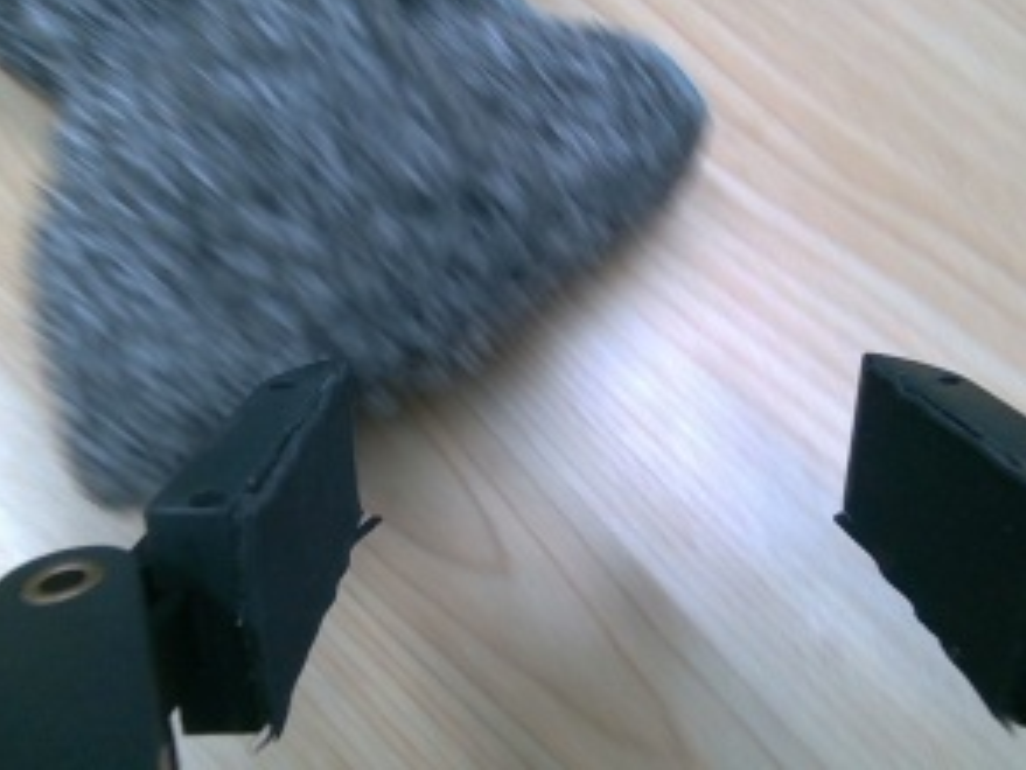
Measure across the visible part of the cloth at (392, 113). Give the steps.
Physical size ≈ 12.1 cm
Edges: (42, 215), (644, 41)
Size in pixels = √((644 - 42)² + (215 - 41)²) = 627 px
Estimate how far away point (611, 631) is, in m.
0.132
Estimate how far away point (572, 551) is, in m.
0.137
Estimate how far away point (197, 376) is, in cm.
10.6
